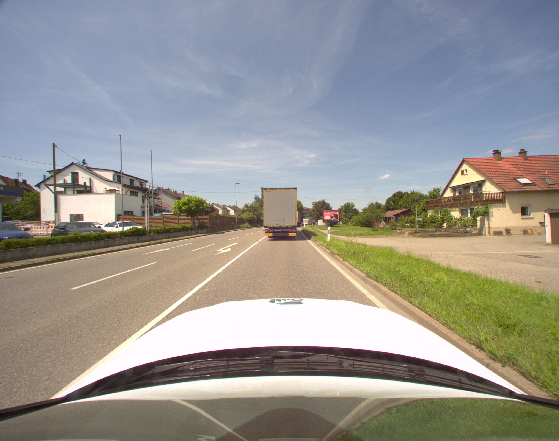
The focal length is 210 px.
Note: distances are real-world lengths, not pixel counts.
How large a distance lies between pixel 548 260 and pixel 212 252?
53.3 ft

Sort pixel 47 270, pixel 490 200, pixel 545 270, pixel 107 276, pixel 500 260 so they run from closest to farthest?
pixel 107 276
pixel 47 270
pixel 545 270
pixel 500 260
pixel 490 200

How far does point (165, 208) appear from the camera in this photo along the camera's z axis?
3820 centimetres

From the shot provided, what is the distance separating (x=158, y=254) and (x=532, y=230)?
33.7 metres

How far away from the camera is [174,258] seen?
8.54 metres

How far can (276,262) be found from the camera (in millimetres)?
7496

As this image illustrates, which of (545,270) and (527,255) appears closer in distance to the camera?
(545,270)

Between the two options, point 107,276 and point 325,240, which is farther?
point 325,240

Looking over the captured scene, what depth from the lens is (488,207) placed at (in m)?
21.7

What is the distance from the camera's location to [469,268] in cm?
811

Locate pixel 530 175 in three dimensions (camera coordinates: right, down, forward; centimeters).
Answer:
(2737, -484, 2320)

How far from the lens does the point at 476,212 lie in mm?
21850

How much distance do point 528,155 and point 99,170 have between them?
5809 centimetres

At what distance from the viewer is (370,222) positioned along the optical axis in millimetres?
44659

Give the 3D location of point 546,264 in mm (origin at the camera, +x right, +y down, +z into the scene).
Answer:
(11338, 1946, 9008)

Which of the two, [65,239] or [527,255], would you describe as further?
[527,255]

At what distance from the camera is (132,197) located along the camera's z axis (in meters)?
28.6

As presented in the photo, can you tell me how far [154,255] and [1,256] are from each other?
4853mm

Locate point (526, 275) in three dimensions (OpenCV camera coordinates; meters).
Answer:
(8.34, 1.91, 7.17)

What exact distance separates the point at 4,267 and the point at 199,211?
1756 centimetres

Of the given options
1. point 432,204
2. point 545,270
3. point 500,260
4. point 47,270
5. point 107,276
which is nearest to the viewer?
point 107,276

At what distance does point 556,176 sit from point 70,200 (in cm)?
5572

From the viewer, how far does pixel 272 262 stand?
7.44 metres
